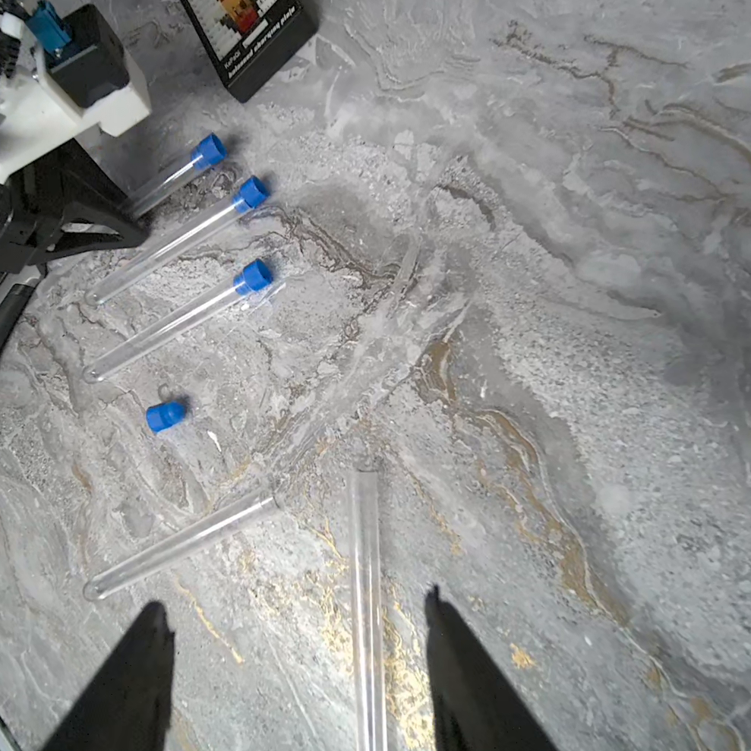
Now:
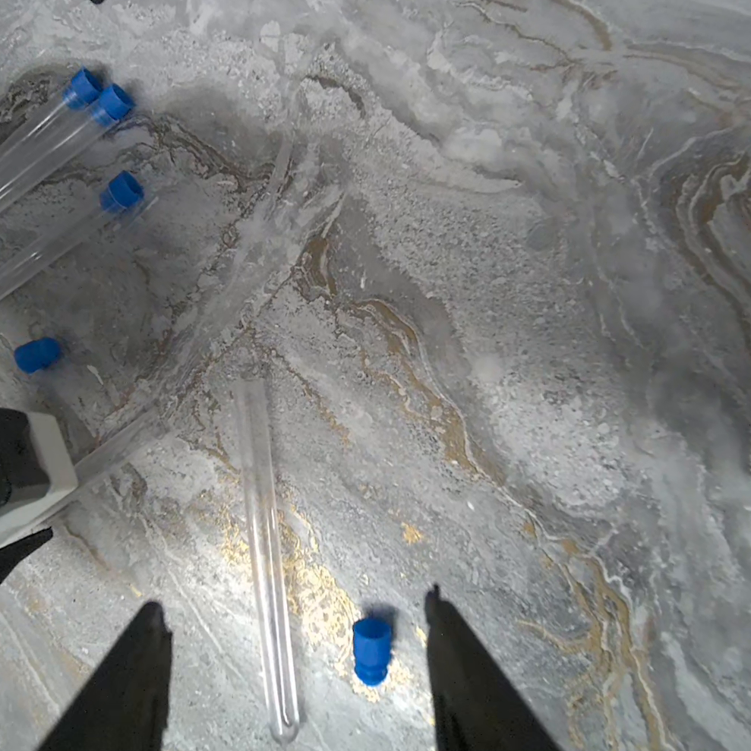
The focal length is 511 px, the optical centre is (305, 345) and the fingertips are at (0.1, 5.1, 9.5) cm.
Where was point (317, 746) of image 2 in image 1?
out of view
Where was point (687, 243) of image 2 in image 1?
out of view
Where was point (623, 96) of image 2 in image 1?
out of view
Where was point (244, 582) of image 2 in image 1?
[343, 671]
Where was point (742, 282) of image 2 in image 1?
out of view
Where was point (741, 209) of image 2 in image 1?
out of view
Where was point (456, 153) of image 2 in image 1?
[590, 275]
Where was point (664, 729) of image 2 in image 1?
out of view
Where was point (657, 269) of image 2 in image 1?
out of view
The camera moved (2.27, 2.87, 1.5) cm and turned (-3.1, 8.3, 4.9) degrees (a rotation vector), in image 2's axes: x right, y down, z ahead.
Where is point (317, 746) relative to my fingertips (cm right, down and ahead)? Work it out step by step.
In image 1: out of view, so can't triangulate
Depth by eye ~ 22.4 cm
Right of the camera ~ 0.6 cm
Down from the camera ~ 16.4 cm
Offset = (right, down, depth) - fingertips = (0.6, 16.4, 22.4) - (0.1, 5.1, 9.5) = (0.5, 11.3, 12.9) cm
If I closed now, would that point be between the fingertips? no
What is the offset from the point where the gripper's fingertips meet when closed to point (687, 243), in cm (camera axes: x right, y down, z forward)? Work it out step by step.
In image 1: out of view, so can't triangulate
Depth by eye ~ 19.4 cm
Right of the camera ~ 14.6 cm
Down from the camera ~ -3.6 cm
Offset = (right, down, depth) - fingertips = (14.6, -3.6, 19.4) - (0.1, 5.1, 9.5) = (14.5, -8.7, 9.9) cm
If I closed now, would that point be between the fingertips? no
